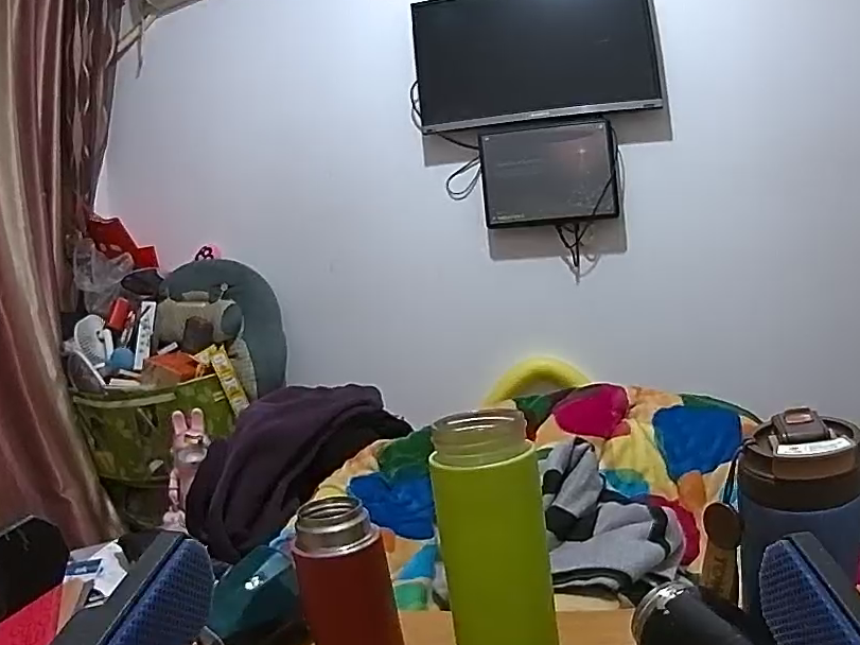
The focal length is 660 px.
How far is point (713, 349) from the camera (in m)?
1.907
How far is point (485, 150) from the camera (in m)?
1.896
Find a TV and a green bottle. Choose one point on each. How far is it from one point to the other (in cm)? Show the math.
TV: pixel (568, 48), depth ≈ 179.0 cm
Green bottle: pixel (486, 478), depth ≈ 34.5 cm
Gap across the image ≈ 101.9 cm
Depth gap = 179.0 - 34.5 = 144.5 cm
Distance = sqrt(gap across the image^2 + depth gap^2) = sqrt(101.9^2 + 144.5^2) = 176.8 cm
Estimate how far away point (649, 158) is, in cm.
185.0
